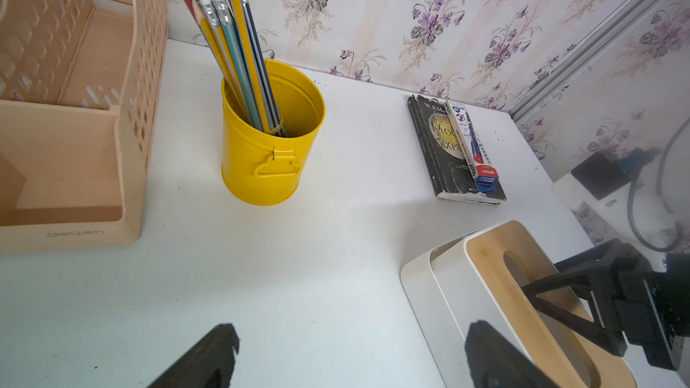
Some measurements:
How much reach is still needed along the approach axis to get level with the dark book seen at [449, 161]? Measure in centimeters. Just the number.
37.2

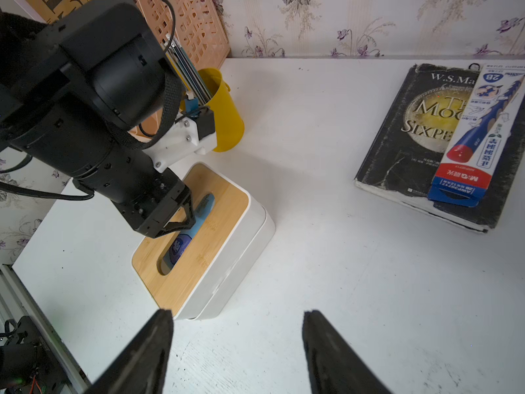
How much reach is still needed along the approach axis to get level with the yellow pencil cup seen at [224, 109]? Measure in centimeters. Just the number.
36.1

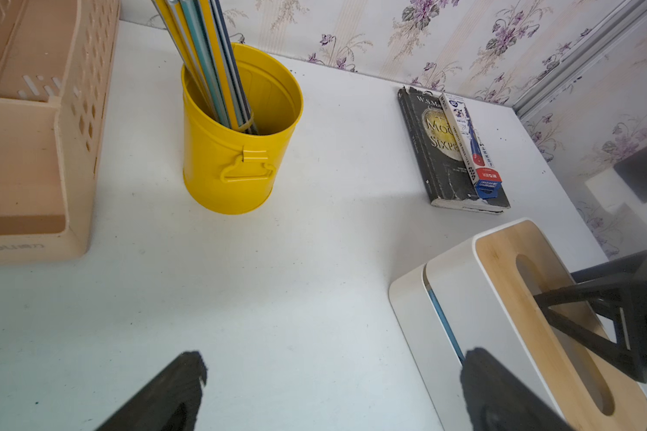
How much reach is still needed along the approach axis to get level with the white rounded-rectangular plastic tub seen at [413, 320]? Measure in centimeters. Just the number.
14.5

